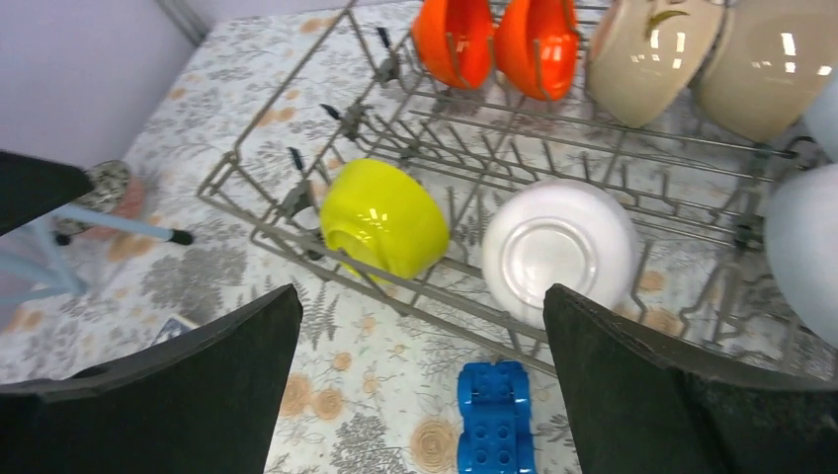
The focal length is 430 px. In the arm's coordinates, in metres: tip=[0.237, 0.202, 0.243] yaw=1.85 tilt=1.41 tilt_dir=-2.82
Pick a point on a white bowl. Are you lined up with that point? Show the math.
White bowl: at (558, 251)
Going straight down, the gripper lands at: (506, 400)
Offset right in the image ≈ 0.053 m
Offset up in the image ≈ 0.070 m
Image right, in the arm's axes = (cos(yaw), sin(yaw)) = (cos(1.85), sin(1.85)) = (-0.276, 0.961)
Image up, in the arm's axes = (-sin(yaw), cos(yaw)) = (-0.961, -0.276)
Move = offset right × image right + offset up × image up = 0.053 × (-0.276, 0.961) + 0.070 × (-0.961, -0.276) = (-0.082, 0.032) m
Goal = tip + move = (0.237, 0.202) + (-0.082, 0.032) = (0.155, 0.234) m
Distance to move = √((-0.082)² + 0.032²) = 0.088 m
Lined up (within 0.02 m)? 0.088 ≥ 0.02, so no
